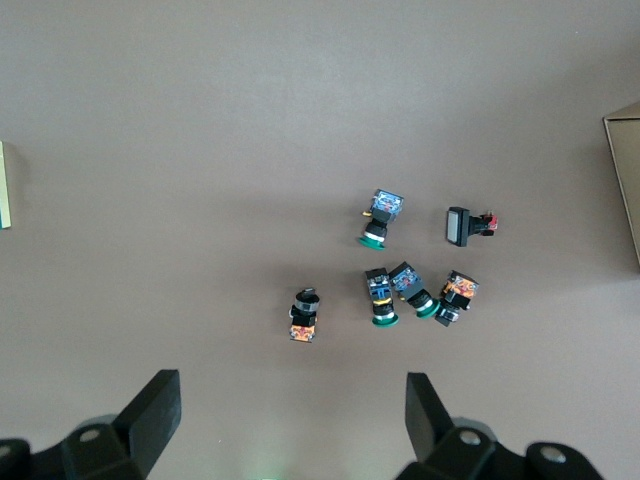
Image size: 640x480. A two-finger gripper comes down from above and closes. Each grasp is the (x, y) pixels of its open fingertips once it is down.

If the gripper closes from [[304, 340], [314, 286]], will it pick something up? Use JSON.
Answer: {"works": true}

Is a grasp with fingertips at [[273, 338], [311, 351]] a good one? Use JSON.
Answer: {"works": false, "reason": "misses"}

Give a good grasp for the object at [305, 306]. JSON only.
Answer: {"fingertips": [[283, 310], [322, 316]]}

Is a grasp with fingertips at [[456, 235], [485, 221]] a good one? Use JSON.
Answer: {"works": false, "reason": "too_narrow"}

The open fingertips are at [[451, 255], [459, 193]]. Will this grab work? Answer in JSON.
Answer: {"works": true}

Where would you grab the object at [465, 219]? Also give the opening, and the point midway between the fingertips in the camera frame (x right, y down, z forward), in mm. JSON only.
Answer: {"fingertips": [[457, 255], [466, 193]], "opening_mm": 89, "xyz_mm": [195, -23, 541]}

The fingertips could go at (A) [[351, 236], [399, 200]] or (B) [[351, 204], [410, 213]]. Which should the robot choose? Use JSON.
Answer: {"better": "B", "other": "finger_hits_object"}

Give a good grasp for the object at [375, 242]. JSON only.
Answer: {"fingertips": [[348, 207], [402, 230]]}

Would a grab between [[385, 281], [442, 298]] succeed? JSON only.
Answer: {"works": false, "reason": "too_narrow"}

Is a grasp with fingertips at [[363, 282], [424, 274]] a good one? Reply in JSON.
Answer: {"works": true}

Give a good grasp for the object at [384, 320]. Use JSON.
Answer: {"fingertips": [[408, 317], [420, 260]]}

